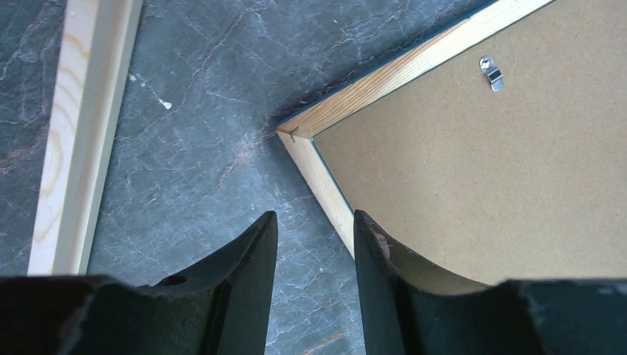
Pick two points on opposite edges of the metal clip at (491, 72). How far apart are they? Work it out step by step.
True span: about 2.2 cm
Edges: (483, 57), (501, 89)
Span in the image = sqrt((501 - 483)^2 + (89 - 57)^2) = 37 px
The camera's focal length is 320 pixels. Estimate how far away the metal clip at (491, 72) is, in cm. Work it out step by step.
Distance = focal length * true span / span in the image = 320 * 2.2 / 37 = 19.0 cm
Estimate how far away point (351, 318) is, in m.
0.257
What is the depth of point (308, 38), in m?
0.191
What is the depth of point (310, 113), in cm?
18.5
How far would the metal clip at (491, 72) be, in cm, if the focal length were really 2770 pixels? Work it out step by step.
Distance = focal length * true span / span in the image = 2770 * 2.2 / 37 = 164.7 cm
